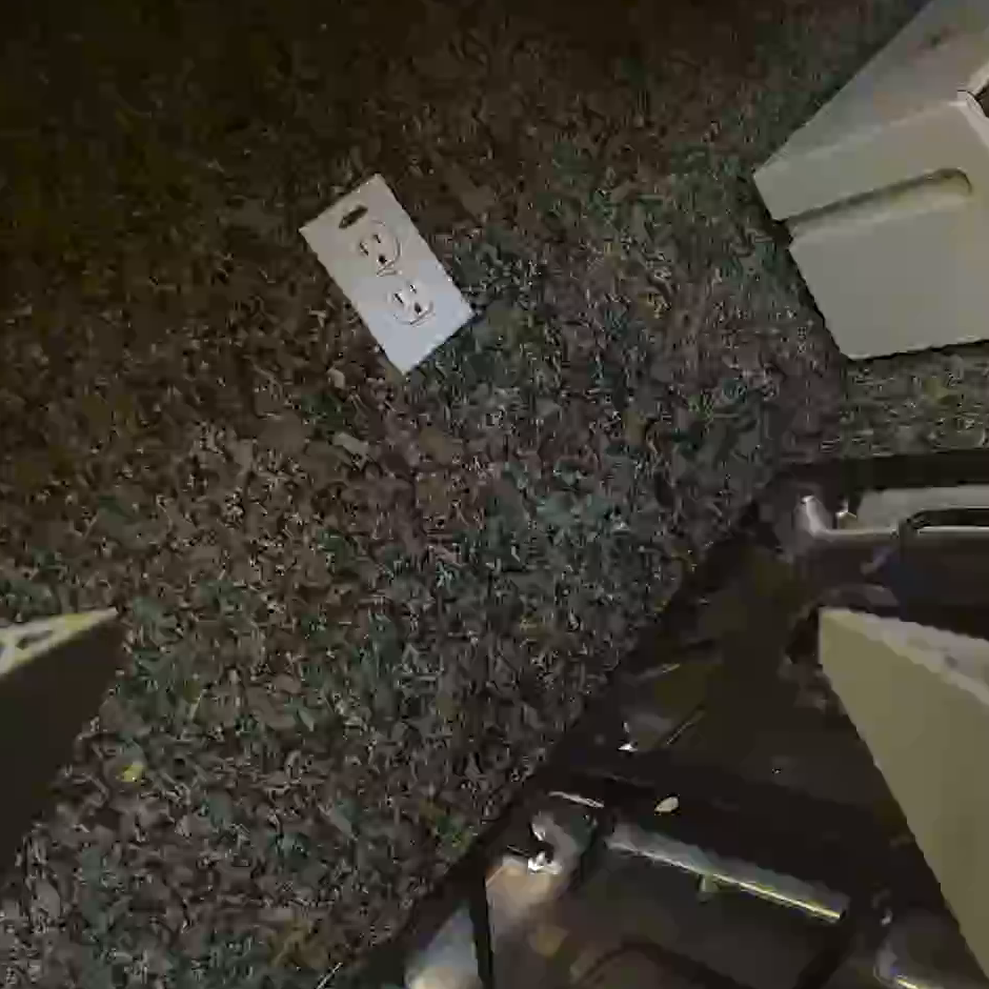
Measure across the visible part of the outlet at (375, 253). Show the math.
Actual size ≈ 11.1 cm
Opposite edges: (338, 200), (439, 344)
Apparent size = √((439 − 338)² + (344 − 200)²) = 176 px
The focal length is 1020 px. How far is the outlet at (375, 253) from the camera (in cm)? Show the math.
Depth = focal length × actual size ÷ apparent size = 1020 × 11.1 ÷ 176 = 64.3 cm
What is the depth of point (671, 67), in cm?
79.9
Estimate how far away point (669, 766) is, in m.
0.52
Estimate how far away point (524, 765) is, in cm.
65.2
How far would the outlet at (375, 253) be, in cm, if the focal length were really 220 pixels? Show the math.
Depth = focal length × actual size ÷ apparent size = 220 × 11.1 ÷ 176 = 13.9 cm
